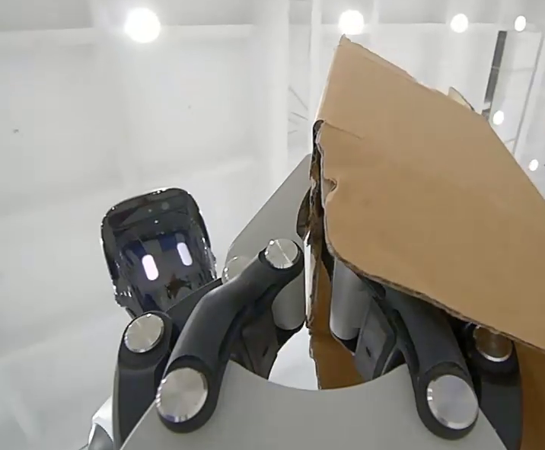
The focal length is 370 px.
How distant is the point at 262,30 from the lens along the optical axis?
293.6cm

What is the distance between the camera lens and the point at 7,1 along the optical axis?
242.3cm

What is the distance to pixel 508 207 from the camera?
87 millimetres

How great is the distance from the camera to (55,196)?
325.9 cm

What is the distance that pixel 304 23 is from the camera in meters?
3.012

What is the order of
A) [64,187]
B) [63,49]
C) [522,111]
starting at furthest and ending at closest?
[522,111], [64,187], [63,49]

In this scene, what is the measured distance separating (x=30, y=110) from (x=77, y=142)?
38.3 centimetres

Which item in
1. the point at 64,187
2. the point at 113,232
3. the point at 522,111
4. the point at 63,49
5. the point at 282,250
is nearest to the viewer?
the point at 282,250

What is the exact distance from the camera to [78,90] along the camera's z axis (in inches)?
112.92

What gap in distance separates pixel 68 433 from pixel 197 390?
198.92 inches

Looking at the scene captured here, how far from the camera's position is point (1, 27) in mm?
2503

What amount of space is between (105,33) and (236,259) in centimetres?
319.9

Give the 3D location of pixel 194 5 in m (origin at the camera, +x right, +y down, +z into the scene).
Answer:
(-0.660, -1.687, 2.708)

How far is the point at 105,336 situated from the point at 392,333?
4323 millimetres

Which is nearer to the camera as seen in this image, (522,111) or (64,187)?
(64,187)

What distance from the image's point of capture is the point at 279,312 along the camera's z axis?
0.092 metres

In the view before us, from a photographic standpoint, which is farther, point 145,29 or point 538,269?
point 145,29

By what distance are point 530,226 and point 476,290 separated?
30mm

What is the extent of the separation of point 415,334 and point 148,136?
338.2 centimetres

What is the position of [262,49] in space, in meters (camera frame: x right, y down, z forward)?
(-0.149, -1.501, 3.022)

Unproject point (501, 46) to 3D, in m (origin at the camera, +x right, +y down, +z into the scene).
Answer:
(2.760, -2.145, 3.840)

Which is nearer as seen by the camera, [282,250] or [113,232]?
[282,250]

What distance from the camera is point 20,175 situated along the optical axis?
3.115m
